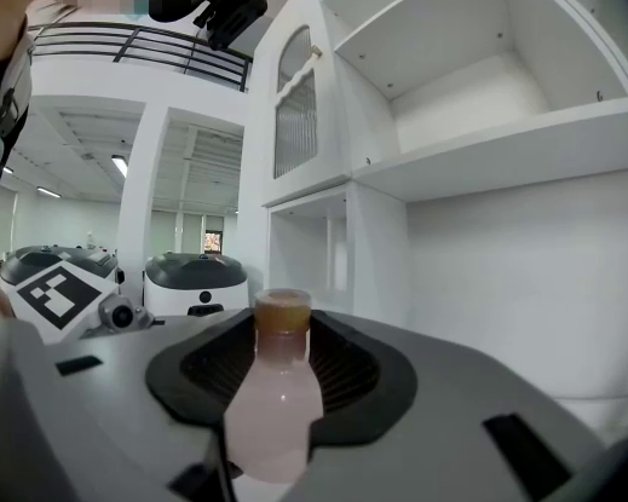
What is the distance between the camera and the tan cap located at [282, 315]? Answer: 9.4 centimetres
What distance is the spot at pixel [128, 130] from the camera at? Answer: 125.4 centimetres
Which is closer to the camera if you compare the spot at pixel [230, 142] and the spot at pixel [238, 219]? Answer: the spot at pixel [238, 219]
